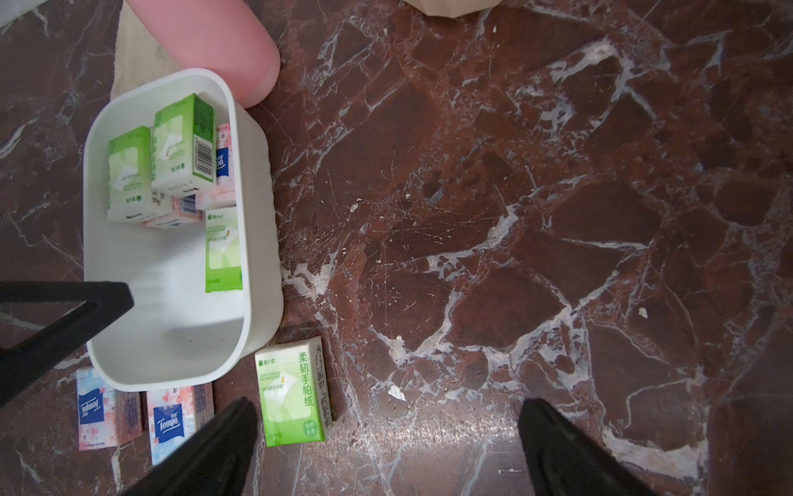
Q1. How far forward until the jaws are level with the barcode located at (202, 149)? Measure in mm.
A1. The approach depth from the fingertips to the barcode located at (202, 149) is about 192 mm.

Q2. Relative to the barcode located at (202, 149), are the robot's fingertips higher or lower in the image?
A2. The robot's fingertips are lower in the image.

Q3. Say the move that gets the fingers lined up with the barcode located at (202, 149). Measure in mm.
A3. Relative to where the gripper currently aims, the barcode located at (202, 149) lies 166 mm left and 52 mm up.

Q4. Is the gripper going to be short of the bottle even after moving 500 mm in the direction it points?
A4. no

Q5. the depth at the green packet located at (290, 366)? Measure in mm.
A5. The depth of the green packet located at (290, 366) is 234 mm.

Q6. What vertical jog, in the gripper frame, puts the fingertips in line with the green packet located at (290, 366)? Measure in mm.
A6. In the gripper's own frame, the vertical correction needed to align with the green packet located at (290, 366) is 98 mm down.

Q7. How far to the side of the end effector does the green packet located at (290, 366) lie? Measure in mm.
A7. The horizontal offset in the image from the tool tip to the green packet located at (290, 366) is 83 mm left.

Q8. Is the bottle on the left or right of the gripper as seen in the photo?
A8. The side of the gripper that the bottle is on is the left.

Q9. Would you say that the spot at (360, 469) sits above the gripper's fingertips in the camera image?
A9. No.

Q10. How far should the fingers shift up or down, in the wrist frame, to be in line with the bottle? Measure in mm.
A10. In the eye-in-hand camera, the up/down gap between the gripper's aim and the bottle is 134 mm up.

